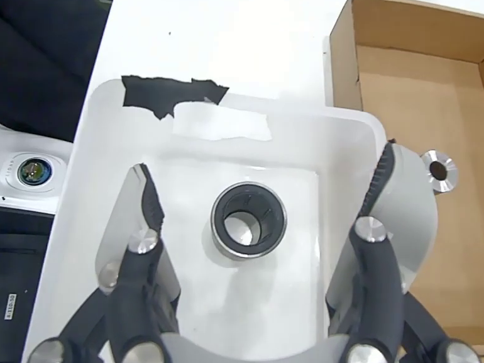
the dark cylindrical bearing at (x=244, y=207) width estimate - 5.0 centimetres
